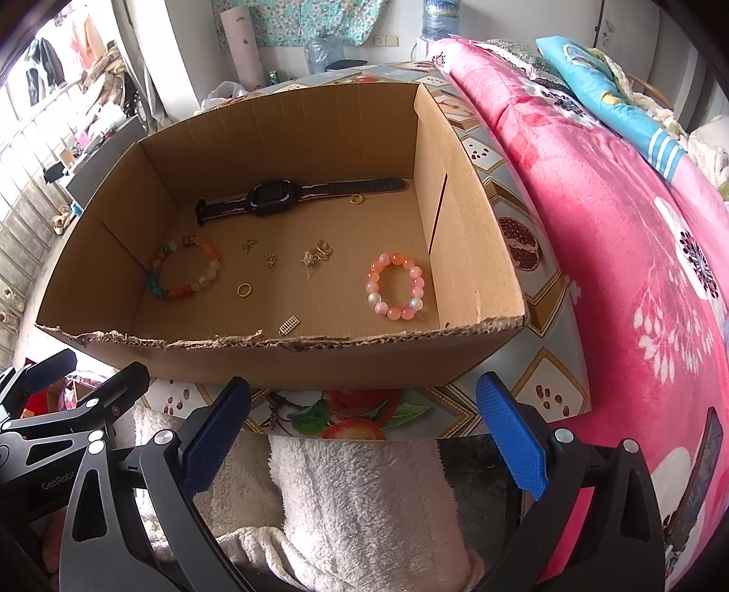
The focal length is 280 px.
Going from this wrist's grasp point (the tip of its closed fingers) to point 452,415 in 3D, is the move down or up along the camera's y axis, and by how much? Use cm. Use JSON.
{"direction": "down", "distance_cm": 3.9}

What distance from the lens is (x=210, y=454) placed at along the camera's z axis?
0.069 meters

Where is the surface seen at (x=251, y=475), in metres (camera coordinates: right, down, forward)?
(-0.104, 0.166, 0.215)

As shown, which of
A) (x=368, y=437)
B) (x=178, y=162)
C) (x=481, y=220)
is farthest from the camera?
(x=178, y=162)

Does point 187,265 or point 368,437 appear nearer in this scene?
point 368,437

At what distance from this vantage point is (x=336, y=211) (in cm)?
25.5

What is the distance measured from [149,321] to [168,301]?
0.029 meters

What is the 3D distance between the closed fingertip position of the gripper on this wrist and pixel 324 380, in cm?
2.6

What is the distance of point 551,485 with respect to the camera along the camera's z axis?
4.5 centimetres

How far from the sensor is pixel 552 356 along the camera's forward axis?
0.577ft

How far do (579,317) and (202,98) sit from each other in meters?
2.027

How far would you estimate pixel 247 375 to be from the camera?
0.135 meters

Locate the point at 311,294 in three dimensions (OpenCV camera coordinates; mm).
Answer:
(-39, -5, 217)

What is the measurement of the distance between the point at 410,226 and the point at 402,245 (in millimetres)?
24

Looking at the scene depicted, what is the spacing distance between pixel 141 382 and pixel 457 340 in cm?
14.8

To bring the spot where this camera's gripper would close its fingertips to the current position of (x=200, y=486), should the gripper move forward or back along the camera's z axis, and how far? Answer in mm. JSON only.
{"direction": "back", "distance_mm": 72}

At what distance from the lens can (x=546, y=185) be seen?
0.880 feet

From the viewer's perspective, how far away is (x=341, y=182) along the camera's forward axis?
0.882 feet

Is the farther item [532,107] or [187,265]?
[532,107]

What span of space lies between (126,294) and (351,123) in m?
0.268

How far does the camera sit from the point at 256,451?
0.228 meters

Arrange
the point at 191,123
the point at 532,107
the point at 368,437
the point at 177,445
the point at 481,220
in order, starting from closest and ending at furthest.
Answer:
the point at 177,445, the point at 481,220, the point at 368,437, the point at 191,123, the point at 532,107

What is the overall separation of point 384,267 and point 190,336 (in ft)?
0.569

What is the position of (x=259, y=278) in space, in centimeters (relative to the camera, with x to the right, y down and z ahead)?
(-8.6, -2.0, 22.7)

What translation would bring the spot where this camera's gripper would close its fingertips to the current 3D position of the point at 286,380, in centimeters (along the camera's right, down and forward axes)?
(-4.2, 0.8, 1.8)

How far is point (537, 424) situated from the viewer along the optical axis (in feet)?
0.228

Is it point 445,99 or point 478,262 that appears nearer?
point 478,262
